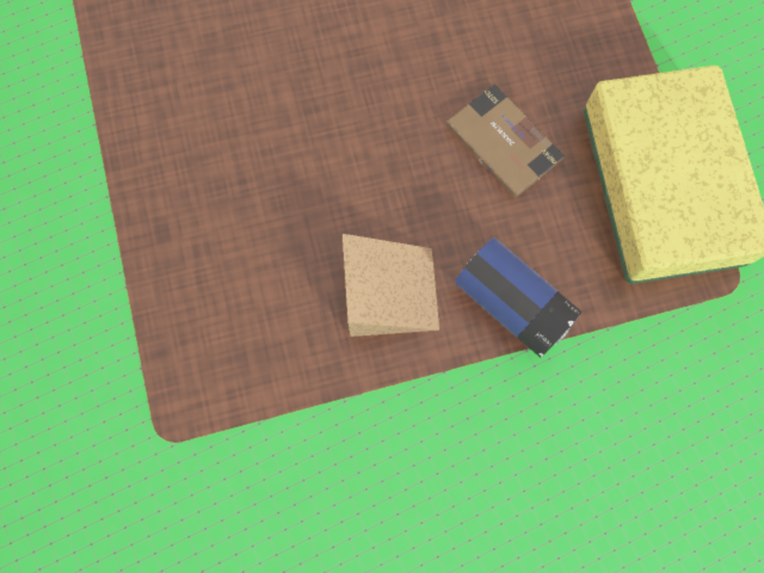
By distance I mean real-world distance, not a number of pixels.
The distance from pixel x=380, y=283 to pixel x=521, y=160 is 0.11 m.
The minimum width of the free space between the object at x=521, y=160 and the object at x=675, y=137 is 0.02 m.
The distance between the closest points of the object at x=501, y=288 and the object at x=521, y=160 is 0.03 m.
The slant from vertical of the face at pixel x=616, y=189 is 1 degree.
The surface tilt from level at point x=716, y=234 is 0 degrees.
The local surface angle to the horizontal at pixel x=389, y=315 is 36 degrees.
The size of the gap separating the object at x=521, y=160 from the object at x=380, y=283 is 0.06 m.
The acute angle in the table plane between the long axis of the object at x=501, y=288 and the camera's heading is 49 degrees.
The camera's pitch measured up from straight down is 15 degrees.
